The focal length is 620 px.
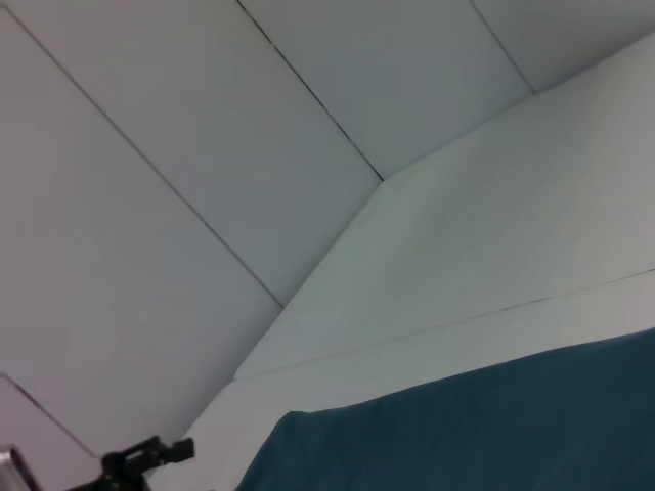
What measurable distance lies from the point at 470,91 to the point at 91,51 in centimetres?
66.2

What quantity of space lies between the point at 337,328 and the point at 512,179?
12.36 inches

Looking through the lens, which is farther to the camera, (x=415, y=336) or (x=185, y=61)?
(x=185, y=61)

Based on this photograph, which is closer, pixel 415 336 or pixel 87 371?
pixel 415 336

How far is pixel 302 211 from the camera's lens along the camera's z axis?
3.993 ft

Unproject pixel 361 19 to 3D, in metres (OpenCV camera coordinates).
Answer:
(0.051, -0.416, 1.134)

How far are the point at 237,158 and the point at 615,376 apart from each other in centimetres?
87.9

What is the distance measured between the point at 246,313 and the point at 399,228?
32.3cm

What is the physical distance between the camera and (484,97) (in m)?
1.128

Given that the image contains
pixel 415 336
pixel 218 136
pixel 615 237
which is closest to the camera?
pixel 615 237

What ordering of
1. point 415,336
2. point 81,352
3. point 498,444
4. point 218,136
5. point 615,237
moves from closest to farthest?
1. point 498,444
2. point 615,237
3. point 415,336
4. point 81,352
5. point 218,136

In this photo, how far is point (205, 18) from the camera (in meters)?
1.173

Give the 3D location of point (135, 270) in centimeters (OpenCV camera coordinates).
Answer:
(-32.9, 3.6, 103.5)

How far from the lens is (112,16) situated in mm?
1081

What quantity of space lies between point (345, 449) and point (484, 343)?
0.536ft

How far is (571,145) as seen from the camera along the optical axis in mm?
791

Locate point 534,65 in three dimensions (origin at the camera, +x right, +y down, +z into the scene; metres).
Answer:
(0.337, -0.307, 1.050)

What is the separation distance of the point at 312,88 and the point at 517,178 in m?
0.578

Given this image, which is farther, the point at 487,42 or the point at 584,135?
the point at 487,42

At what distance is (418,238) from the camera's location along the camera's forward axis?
3.013ft

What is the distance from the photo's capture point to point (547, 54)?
102.7 cm

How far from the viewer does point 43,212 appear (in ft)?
3.203

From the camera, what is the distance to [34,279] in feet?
3.138
